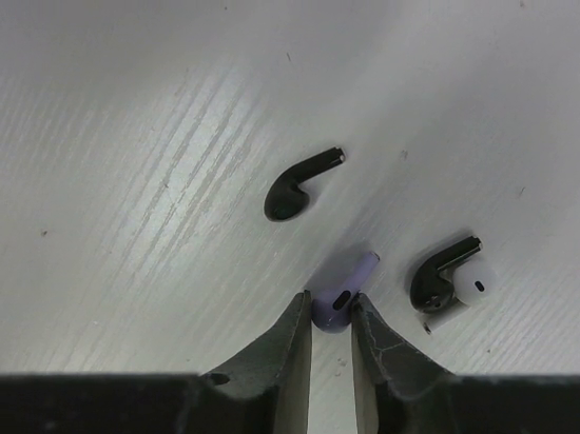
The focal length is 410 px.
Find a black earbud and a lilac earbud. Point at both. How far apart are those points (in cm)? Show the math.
Black earbud: at (285, 196), depth: about 13.2 cm
Lilac earbud: at (346, 290), depth: about 14.6 cm
Offset across the image: about 3.7 cm
Depth offset = 14.6 - 13.2 = 1.4 cm
Total distance = sqrt(offset across the image^2 + depth offset^2) = sqrt(3.7^2 + 1.4^2) = 4.0 cm
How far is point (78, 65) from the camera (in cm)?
12.8
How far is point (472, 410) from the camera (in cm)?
3.3
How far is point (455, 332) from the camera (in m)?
0.157
